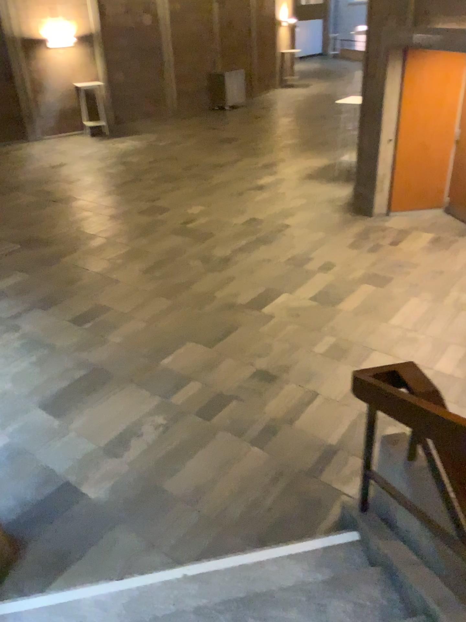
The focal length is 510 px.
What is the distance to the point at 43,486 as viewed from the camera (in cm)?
315

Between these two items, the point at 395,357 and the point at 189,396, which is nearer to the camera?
the point at 189,396

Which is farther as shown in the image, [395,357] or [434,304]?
[434,304]

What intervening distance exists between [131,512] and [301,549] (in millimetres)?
1013

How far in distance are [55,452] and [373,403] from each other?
2246mm

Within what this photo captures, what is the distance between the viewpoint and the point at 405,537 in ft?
7.86

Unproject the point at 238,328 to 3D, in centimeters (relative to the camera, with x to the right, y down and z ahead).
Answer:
(5, 21, 465)

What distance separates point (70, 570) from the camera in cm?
264

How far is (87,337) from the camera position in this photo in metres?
4.64

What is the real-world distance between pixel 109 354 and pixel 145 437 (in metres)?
1.11

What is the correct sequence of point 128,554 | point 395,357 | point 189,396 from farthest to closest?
point 395,357
point 189,396
point 128,554

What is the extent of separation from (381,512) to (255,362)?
180 centimetres

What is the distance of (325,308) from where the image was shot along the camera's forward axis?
4.85m

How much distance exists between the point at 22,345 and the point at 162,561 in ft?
8.67

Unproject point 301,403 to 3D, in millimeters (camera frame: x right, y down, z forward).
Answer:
(501, 719, 3738)

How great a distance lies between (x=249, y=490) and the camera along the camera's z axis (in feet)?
10.1

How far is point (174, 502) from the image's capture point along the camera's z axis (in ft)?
9.88

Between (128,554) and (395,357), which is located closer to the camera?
(128,554)

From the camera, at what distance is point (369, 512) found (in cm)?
263

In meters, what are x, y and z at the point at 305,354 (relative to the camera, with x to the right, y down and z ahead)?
(0.61, 0.42, 4.25)

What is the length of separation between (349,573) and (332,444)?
1076 mm

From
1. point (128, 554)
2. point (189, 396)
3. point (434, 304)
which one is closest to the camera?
point (128, 554)

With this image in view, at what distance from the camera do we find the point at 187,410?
373cm
